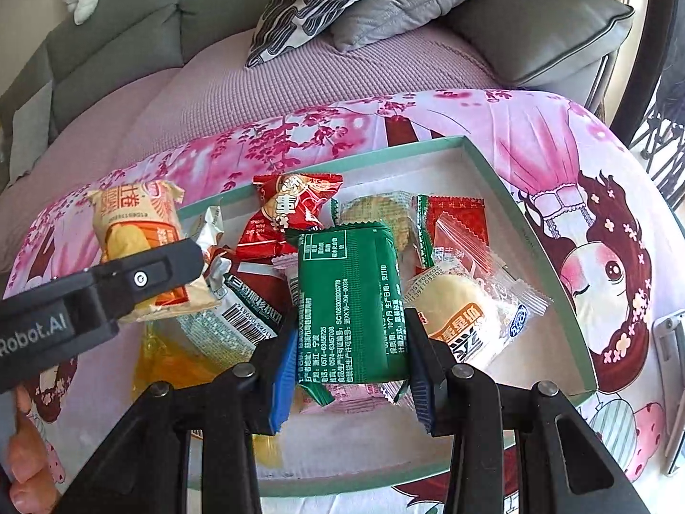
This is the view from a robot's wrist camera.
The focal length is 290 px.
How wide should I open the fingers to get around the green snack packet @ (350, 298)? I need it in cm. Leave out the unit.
3.9
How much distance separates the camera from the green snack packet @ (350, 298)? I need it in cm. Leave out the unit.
10.9
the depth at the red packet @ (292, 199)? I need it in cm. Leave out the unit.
19.6
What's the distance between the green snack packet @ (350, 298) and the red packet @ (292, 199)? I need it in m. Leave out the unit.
0.107
